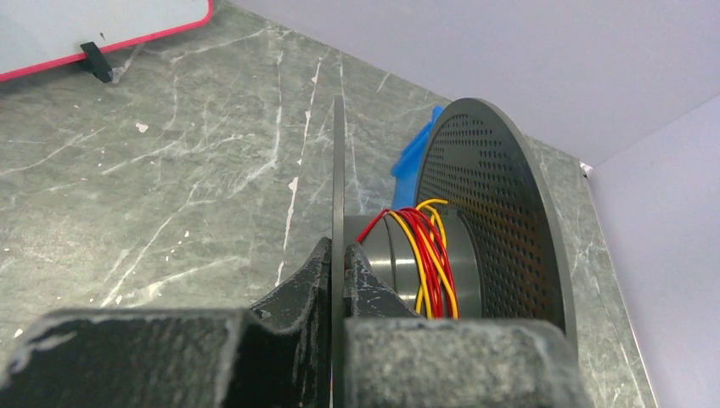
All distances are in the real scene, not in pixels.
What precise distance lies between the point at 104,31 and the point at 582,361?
737mm

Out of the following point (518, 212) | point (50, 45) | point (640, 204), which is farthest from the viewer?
point (640, 204)

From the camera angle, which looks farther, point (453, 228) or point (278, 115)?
point (278, 115)

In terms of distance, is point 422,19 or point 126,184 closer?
point 126,184

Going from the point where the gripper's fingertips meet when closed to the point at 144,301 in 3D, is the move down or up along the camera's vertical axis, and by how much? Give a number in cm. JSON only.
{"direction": "down", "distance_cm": 6.8}

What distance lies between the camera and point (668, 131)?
69.8 cm

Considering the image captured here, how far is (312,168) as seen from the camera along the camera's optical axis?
476 mm

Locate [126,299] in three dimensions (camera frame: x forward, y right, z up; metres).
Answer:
(0.323, -0.207, -0.083)

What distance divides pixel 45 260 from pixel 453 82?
0.62 meters

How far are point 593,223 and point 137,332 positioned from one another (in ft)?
2.71

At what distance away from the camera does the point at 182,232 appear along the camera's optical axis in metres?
0.37

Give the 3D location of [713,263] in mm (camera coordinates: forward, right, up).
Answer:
(581, 568, -91)

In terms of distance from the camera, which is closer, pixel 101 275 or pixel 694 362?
pixel 101 275

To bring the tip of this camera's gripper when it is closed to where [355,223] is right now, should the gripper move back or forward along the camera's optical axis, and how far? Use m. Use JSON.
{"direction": "forward", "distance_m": 0.019}

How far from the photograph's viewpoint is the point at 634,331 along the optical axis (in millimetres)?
657

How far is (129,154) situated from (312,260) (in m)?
0.35

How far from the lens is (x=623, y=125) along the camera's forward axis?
0.71m

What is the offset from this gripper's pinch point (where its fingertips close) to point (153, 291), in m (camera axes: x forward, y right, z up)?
(0.185, -0.183, -0.061)

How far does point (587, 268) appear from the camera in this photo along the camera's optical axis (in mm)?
635

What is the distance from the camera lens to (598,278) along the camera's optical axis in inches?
24.98

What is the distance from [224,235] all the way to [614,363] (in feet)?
1.96

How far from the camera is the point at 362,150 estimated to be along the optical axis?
1.746 ft

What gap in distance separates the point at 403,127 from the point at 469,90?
0.563 feet

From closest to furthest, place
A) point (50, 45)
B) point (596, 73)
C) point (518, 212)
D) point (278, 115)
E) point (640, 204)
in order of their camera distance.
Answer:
point (518, 212)
point (50, 45)
point (278, 115)
point (596, 73)
point (640, 204)

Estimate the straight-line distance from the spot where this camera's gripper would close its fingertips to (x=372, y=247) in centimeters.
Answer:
1.6

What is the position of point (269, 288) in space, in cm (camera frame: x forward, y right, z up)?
(38.2, -9.3, -8.6)

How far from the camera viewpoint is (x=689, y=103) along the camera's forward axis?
659mm
